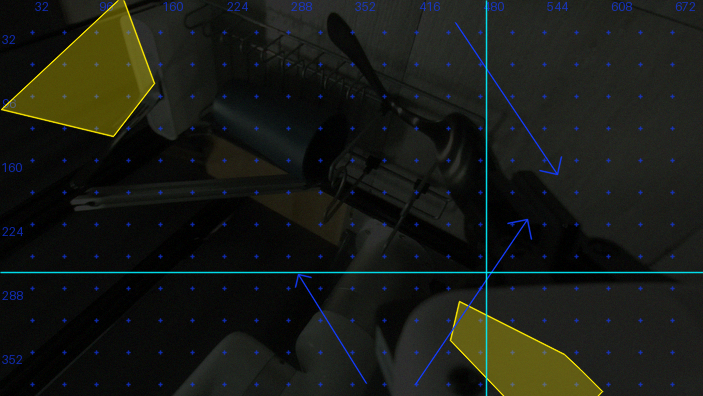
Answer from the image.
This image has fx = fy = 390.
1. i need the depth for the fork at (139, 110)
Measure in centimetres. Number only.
45.7
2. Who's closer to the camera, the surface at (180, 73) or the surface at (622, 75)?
surface at (622, 75)
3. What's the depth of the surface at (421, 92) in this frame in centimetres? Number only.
40.9
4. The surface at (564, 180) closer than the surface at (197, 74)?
yes
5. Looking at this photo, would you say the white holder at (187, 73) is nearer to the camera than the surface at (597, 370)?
no
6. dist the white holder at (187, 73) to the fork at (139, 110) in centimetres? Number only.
6.9
